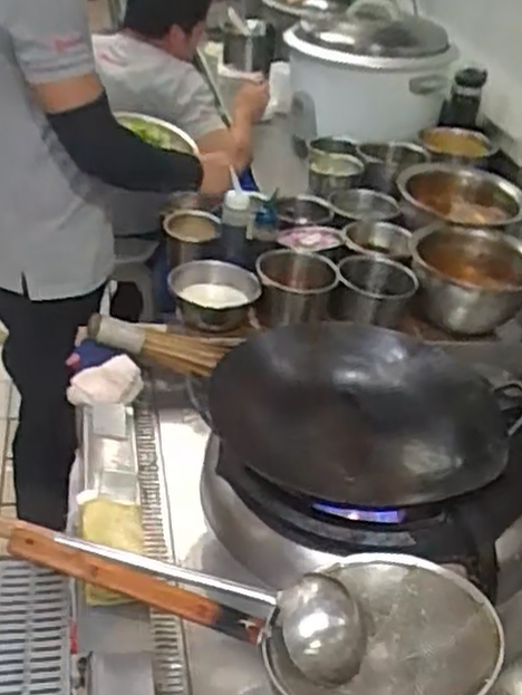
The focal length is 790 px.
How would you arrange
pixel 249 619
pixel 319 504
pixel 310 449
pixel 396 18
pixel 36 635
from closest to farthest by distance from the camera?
pixel 249 619 < pixel 319 504 < pixel 310 449 < pixel 36 635 < pixel 396 18

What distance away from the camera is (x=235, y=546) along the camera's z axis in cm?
115.6

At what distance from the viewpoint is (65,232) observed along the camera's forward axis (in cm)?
149.9

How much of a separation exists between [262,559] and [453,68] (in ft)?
4.280

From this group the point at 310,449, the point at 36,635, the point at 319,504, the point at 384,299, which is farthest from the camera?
the point at 36,635

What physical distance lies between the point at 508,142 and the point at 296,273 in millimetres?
816

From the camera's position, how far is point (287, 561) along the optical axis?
1097 mm

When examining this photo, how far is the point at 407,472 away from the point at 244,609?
0.362 meters

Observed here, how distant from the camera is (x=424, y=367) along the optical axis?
127.8 centimetres

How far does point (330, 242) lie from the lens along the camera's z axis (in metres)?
1.602

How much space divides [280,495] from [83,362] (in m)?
0.493

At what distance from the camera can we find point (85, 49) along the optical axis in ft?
4.236

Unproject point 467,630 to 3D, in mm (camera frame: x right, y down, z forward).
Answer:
(248, 337, 893)

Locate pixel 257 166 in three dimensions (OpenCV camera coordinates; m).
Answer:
(-0.010, -0.477, 2.293)

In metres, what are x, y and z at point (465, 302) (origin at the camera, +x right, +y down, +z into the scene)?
(0.382, -0.075, 1.509)

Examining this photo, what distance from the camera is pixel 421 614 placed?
95.8cm

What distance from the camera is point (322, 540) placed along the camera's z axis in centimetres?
102.4

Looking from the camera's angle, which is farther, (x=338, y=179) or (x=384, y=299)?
(x=338, y=179)

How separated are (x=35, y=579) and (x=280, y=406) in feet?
2.768

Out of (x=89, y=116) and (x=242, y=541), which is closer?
(x=242, y=541)

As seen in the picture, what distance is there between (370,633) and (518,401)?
419mm

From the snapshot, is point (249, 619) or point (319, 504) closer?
point (249, 619)

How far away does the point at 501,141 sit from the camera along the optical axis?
2.051 meters
